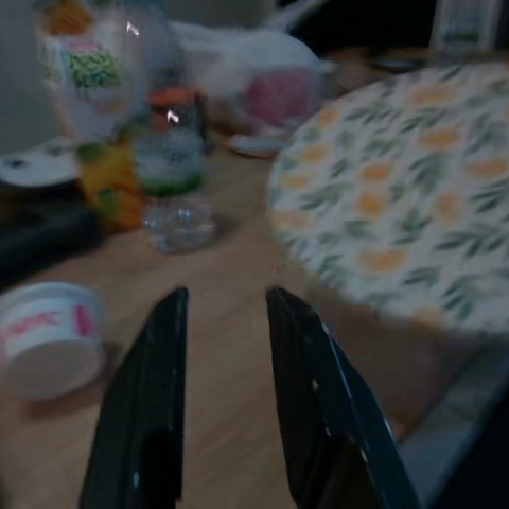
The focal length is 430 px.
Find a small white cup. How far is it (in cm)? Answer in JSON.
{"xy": [46, 337], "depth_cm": 22.1}
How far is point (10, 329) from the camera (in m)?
0.227
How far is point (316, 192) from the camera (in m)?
0.210
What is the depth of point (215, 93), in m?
0.596
